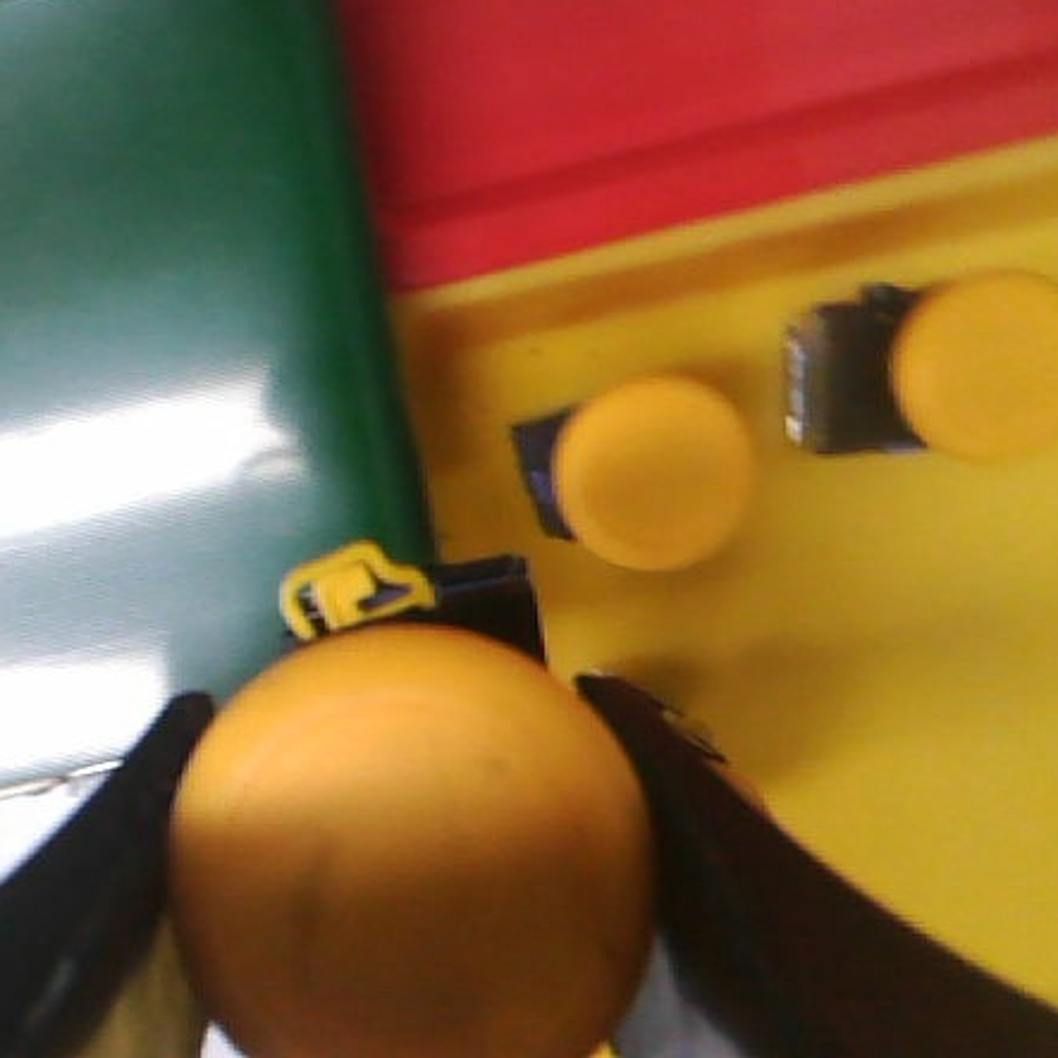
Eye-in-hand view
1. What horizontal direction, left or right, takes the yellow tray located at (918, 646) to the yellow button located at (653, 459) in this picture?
left
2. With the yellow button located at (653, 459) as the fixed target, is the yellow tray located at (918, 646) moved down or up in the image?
up
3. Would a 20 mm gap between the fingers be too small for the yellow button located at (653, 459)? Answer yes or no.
yes
